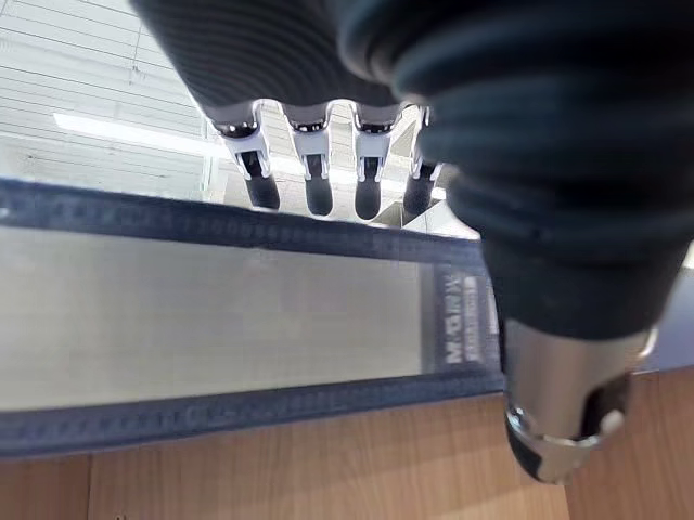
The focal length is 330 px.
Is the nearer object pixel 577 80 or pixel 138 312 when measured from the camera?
pixel 577 80

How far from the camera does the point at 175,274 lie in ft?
0.318

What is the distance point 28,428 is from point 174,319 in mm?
40

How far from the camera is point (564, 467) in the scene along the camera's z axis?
3.14 inches

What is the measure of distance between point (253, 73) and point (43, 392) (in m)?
0.094

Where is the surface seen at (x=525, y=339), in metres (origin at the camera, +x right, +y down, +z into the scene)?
(0.034, 0.014, 0.065)

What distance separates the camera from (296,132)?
125mm

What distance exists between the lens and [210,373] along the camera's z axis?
94 millimetres

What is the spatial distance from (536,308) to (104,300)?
107 millimetres

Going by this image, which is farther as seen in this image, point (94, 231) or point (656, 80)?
point (94, 231)

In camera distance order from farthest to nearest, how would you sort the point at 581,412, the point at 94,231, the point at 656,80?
the point at 94,231 > the point at 581,412 > the point at 656,80

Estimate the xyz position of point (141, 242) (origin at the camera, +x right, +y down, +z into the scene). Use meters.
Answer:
(-0.059, -0.007, 0.091)

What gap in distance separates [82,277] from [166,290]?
2.0 cm

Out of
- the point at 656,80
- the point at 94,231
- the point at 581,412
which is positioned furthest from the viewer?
the point at 94,231

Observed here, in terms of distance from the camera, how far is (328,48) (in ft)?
0.206

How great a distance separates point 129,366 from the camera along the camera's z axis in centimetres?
9.1

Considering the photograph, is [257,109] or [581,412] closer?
[581,412]

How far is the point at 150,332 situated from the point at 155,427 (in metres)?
0.026

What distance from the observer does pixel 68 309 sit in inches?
3.48

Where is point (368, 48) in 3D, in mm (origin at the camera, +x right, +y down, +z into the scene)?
(2, -39, 59)

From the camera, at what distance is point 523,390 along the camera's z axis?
7.1cm

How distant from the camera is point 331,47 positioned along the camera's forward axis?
0.205 ft
